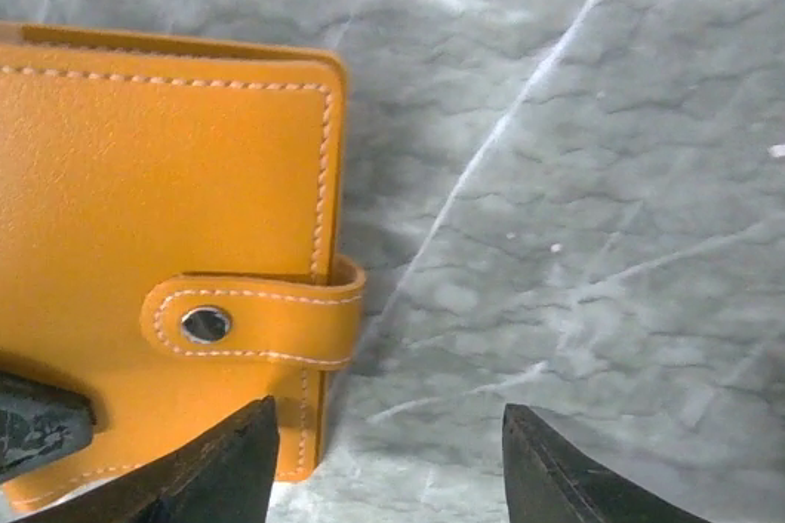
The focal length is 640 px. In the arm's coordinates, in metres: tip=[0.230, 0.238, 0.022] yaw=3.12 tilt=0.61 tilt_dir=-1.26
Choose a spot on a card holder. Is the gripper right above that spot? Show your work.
Card holder: pixel (113, 221)
Spot straight below the gripper: (399, 395)
Error right in the picture ≈ -0.041 m
Error up in the picture ≈ 0.047 m
Picture right, in the arm's axes = (cos(yaw), sin(yaw)) = (cos(3.12), sin(3.12)) = (-1.000, 0.022)
Picture up, in the arm's axes = (-sin(yaw), cos(yaw)) = (-0.022, -1.000)
Move = error right × picture right + error up × picture up = -0.041 × (-1.000, 0.022) + 0.047 × (-0.022, -1.000) = (0.040, -0.048) m
Goal = tip + move = (0.230, 0.238) + (0.040, -0.048) = (0.270, 0.190) m
Length of the move = √(0.040² + (-0.048)²) = 0.062 m
Lined up (within 0.02 m)? 0.062 ≥ 0.02, so no
